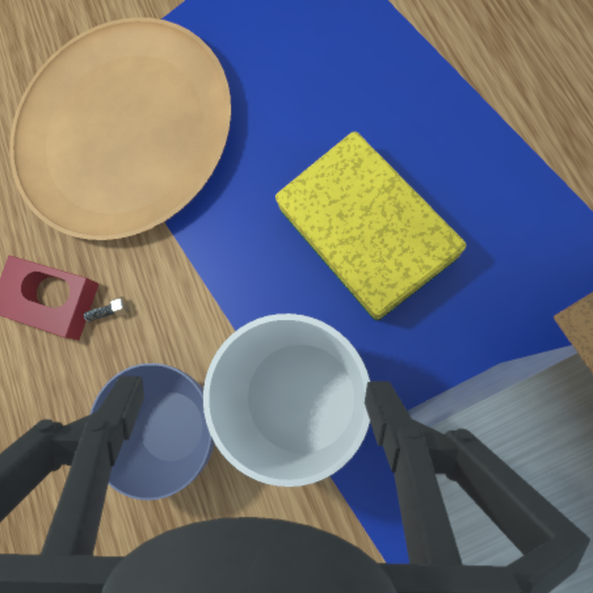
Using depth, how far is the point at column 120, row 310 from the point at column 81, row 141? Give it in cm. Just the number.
15.1
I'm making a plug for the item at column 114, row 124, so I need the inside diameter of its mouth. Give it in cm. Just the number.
18.0
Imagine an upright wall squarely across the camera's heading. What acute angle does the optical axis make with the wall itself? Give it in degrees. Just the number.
14
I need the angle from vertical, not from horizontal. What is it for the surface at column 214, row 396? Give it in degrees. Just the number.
3
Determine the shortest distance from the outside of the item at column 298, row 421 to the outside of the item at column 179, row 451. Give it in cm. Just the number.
0.7
